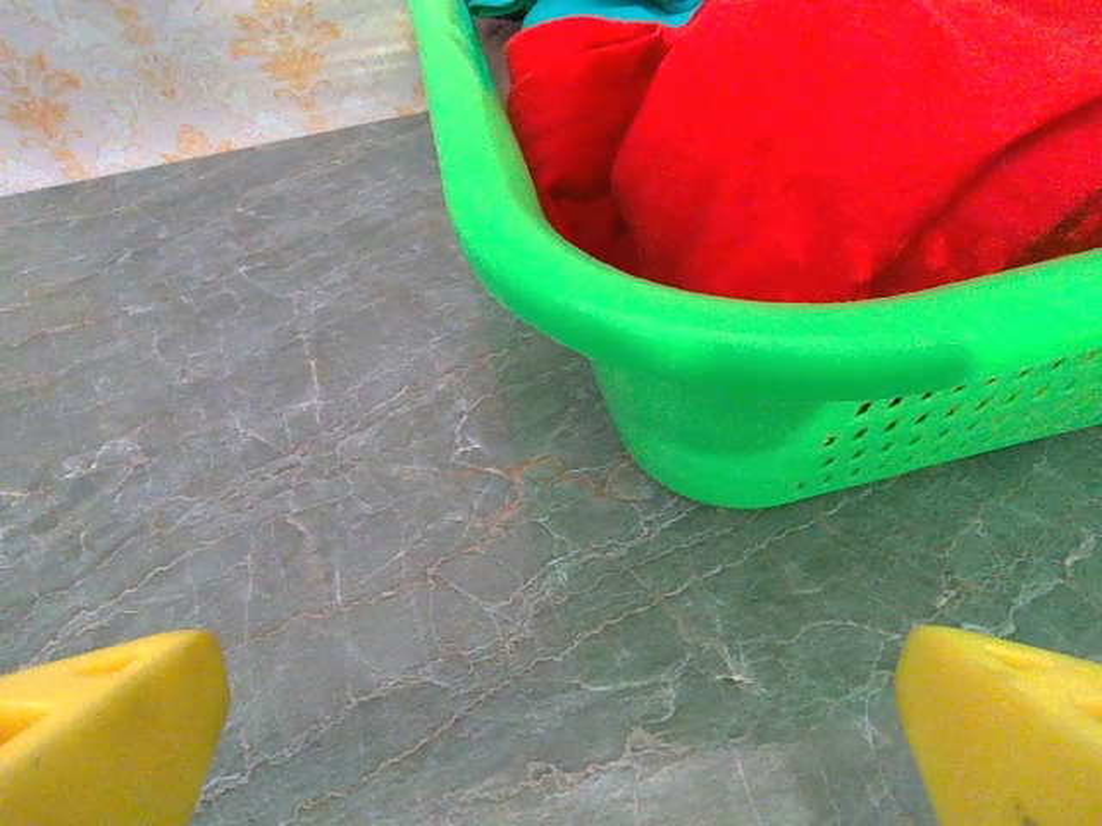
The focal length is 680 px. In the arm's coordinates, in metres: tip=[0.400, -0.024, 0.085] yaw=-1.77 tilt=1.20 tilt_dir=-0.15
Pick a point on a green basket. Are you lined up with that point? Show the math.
Green basket: at (760, 394)
Going straight down, the gripper lands at: (597, 788)
Offset right in the image ≈ 0.032 m
Offset up in the image ≈ 0.032 m
Image right, in the arm's axes = (cos(yaw), sin(yaw)) = (cos(-1.77), sin(-1.77)) = (-0.198, -0.980)
Image up, in the arm's axes = (-sin(yaw), cos(yaw)) = (0.980, -0.198)
Move = offset right * image right + offset up * image up = 0.032 * (-0.198, -0.980) + 0.032 * (0.980, -0.198) = (0.025, -0.038) m
Goal = tip + move = (0.400, -0.024) + (0.025, -0.038) = (0.425, -0.062) m
Distance to move = sqrt(0.025^2 + (-0.038)^2) = 0.045 m
Lined up (within 0.02 m)? 0.045 >= 0.02, so no
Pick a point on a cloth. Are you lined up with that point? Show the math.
Cloth: at (775, 150)
Going straight down, the gripper lands at: (597, 788)
Offset right in the image ≈ 0.048 m
Offset up in the image ≈ 0.097 m
Image right, in the arm's axes = (cos(yaw), sin(yaw)) = (cos(-1.77), sin(-1.77)) = (-0.198, -0.980)
Image up, in the arm's axes = (-sin(yaw), cos(yaw)) = (0.980, -0.198)
Move = offset right * image right + offset up * image up = 0.048 * (-0.198, -0.980) + 0.097 * (0.980, -0.198) = (0.086, -0.066) m
Goal = tip + move = (0.400, -0.024) + (0.086, -0.066) = (0.486, -0.090) m
Distance to move = sqrt(0.086^2 + (-0.066)^2) = 0.108 m
Lined up (within 0.02 m)? 0.108 >= 0.02, so no
